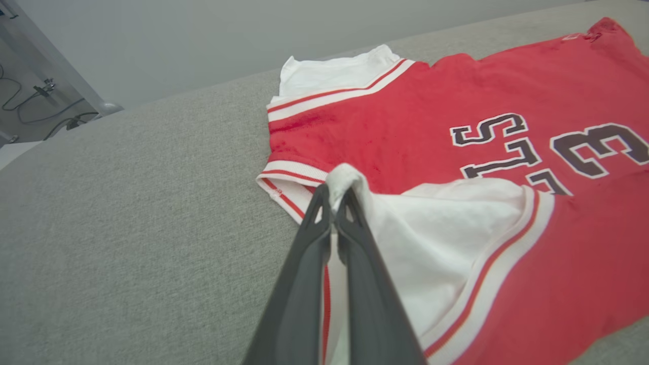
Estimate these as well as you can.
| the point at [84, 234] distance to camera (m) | 0.182 |
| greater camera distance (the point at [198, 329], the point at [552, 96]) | point at [552, 96] |
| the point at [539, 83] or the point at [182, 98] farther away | point at [182, 98] |
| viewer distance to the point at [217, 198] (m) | 0.189 |
